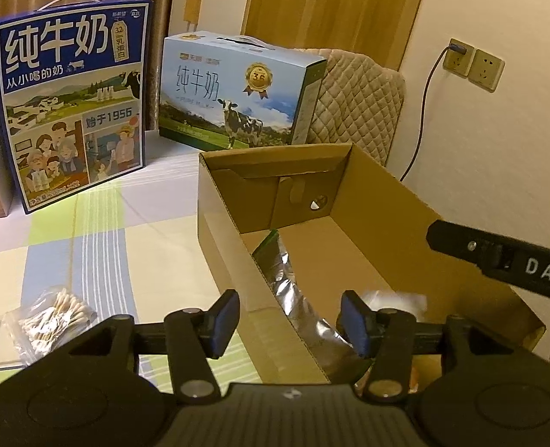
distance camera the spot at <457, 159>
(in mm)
740mm, roughly.
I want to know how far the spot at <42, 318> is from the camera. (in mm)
The spot at <42, 318> sits about 255mm away.
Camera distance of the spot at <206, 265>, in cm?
Looks like 38.5cm.
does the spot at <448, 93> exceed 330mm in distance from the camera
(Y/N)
Y
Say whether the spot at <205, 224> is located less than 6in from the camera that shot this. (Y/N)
N
